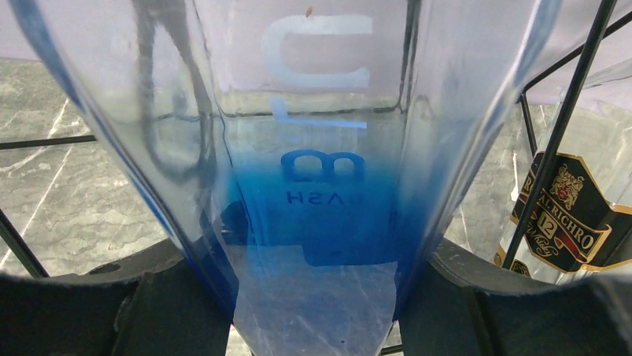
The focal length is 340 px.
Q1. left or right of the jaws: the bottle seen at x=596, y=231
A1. right

